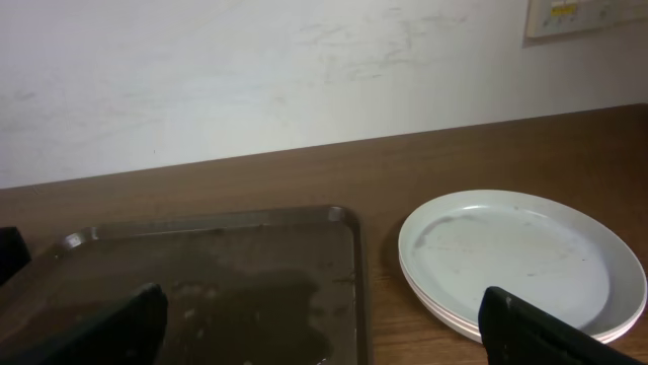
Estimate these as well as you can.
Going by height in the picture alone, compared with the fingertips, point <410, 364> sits lower.
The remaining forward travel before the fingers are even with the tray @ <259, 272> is 203 mm.
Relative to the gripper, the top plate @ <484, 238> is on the right.
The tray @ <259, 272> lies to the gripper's left.
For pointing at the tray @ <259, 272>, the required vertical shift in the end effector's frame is down.
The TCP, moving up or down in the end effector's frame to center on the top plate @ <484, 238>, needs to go 122 mm down.
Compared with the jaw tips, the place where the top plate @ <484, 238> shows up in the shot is higher.
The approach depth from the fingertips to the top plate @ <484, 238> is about 211 mm.
